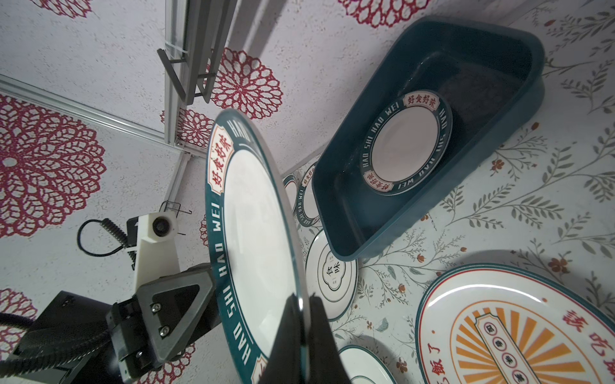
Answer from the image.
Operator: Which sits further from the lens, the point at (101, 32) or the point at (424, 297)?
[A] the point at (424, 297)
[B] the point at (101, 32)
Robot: B
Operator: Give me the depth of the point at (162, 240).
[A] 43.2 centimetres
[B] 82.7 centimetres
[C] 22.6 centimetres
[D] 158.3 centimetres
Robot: C
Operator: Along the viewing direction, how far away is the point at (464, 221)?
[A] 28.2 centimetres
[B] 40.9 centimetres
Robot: A
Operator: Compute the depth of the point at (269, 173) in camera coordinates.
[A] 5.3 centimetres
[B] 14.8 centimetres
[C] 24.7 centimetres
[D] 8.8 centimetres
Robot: D
